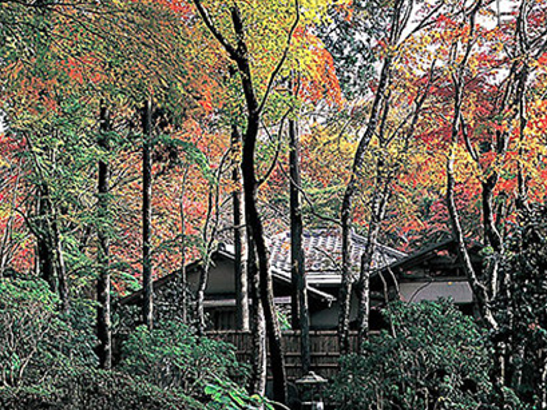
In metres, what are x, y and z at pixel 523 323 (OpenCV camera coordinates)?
(2.71, 1.29, 9.26)

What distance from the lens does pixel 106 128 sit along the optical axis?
19.6 m

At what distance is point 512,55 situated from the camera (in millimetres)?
14978

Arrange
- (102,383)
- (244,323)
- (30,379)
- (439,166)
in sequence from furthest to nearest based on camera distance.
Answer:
(244,323) → (439,166) → (30,379) → (102,383)

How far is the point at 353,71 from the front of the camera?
23.6 meters

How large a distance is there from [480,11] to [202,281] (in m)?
9.40

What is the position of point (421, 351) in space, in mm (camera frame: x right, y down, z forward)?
(2239, 2224, 12812)

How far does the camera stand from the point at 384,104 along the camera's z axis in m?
20.0

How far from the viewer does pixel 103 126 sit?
64.4ft

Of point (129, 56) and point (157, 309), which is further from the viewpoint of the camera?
point (157, 309)

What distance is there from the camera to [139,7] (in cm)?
1424

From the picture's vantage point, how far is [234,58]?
40.3 ft

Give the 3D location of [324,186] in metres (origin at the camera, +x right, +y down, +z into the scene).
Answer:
(1.60, -0.59, 26.75)

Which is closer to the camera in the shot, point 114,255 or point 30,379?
point 30,379

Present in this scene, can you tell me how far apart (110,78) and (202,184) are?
361 inches

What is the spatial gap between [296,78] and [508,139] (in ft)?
16.0

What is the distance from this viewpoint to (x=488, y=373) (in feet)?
39.1

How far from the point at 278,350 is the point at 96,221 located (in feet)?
24.3

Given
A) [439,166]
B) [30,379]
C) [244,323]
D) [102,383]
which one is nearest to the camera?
[102,383]

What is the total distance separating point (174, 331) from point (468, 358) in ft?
18.4

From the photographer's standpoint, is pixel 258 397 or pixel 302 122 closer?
pixel 258 397

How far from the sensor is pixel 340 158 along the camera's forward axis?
24.4 metres

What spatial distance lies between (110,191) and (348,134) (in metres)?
7.13
